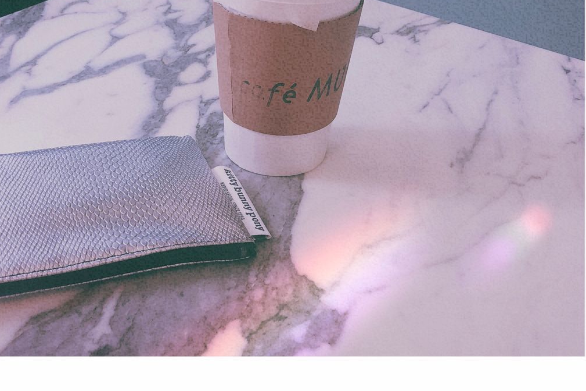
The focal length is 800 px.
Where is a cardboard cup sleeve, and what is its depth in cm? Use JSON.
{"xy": [283, 70], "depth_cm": 43.4}
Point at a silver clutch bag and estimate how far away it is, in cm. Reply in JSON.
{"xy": [73, 217], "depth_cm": 40.8}
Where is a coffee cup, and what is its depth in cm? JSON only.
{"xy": [285, 35], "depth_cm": 42.2}
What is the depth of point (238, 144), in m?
0.481
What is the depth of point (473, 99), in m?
0.552
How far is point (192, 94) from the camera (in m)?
0.554
